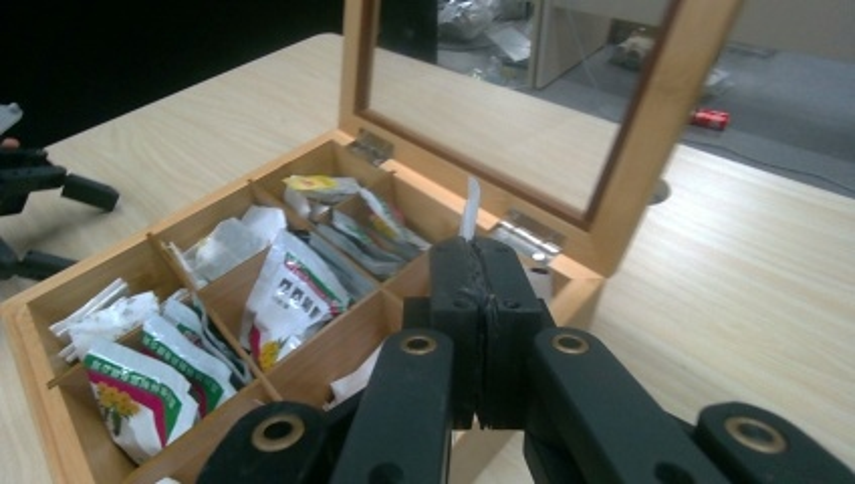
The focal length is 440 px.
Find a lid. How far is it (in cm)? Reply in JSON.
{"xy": [567, 166], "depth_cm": 23.2}
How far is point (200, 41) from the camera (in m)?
0.964
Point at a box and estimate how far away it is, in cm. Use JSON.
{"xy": [565, 200], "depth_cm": 22.9}
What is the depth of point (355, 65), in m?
0.303
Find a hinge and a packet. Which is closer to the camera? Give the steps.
Hinge: pixel (535, 240), depth ≈ 23.8 cm
Packet: pixel (146, 404), depth ≈ 20.0 cm
Depths: 20.0 < 23.8
Closer to the camera: packet
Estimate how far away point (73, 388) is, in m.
0.204
